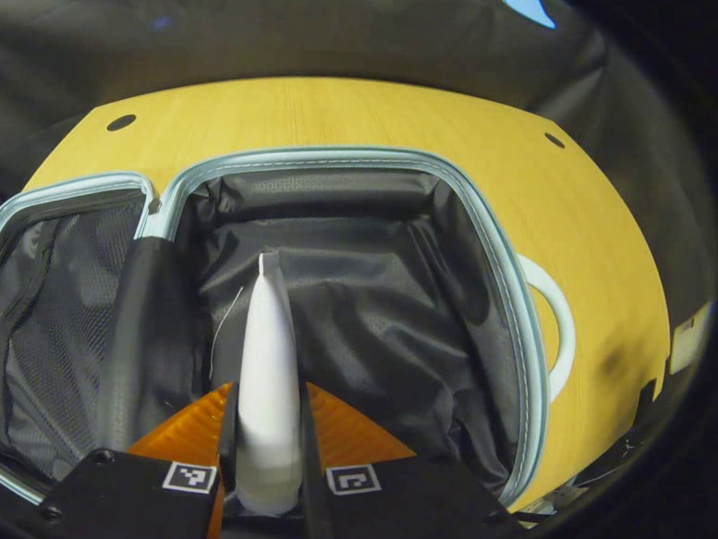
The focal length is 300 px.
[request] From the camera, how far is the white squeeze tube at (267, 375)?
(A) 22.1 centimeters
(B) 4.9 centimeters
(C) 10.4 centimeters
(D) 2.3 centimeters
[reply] C
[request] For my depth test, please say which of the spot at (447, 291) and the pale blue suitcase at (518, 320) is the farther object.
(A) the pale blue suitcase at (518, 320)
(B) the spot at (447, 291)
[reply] B
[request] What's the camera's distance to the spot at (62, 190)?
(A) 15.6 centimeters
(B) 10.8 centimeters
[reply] A
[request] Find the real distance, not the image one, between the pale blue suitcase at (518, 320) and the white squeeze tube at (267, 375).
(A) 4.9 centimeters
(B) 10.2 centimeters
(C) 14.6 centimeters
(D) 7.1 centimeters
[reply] C
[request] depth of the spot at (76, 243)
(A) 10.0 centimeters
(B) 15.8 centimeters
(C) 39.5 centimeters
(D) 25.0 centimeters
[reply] B
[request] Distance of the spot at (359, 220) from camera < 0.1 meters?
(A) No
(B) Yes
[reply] A
